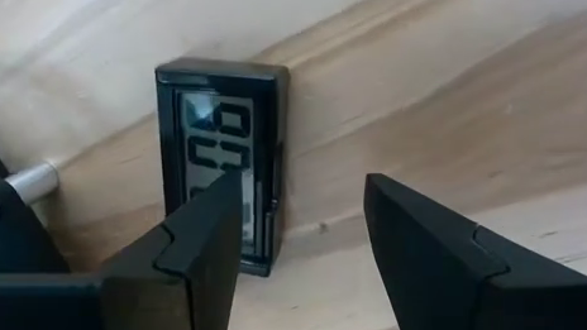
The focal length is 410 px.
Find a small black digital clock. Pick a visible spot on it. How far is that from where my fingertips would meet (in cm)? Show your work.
Where the fingertips would meet: pixel (301, 193), depth ≈ 11.0 cm
Small black digital clock: pixel (219, 97), depth ≈ 11.4 cm
Ahead = object depth - fingertip depth = 11.4 - 11.0 = 0.4 cm
Right of the fingertips ≈ -2.2 cm
Down from the fingertips ≈ -2.6 cm
Total distance = sqrt(ahead^2 + right^2 + down^2) = sqrt(0.4^2 + (-2.2)^2 + (-2.6)^2) = 3.4 cm
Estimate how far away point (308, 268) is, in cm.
14.7
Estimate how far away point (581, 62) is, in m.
0.107
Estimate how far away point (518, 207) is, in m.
0.122
